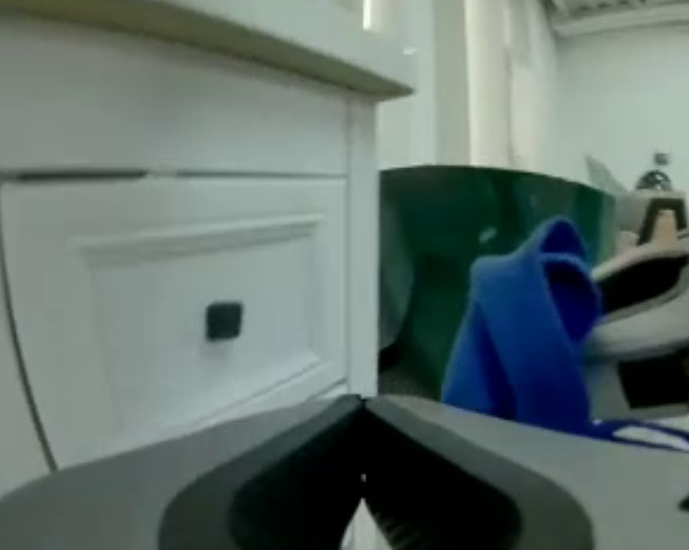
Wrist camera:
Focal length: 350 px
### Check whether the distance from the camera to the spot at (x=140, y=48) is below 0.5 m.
Yes

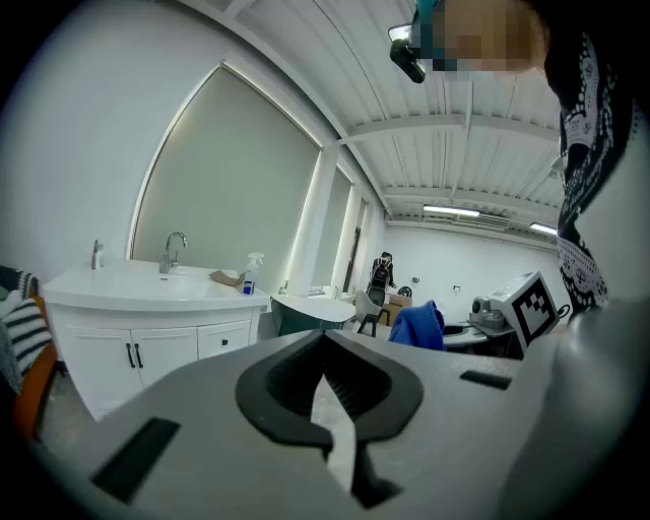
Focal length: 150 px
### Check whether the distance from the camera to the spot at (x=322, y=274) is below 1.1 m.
No

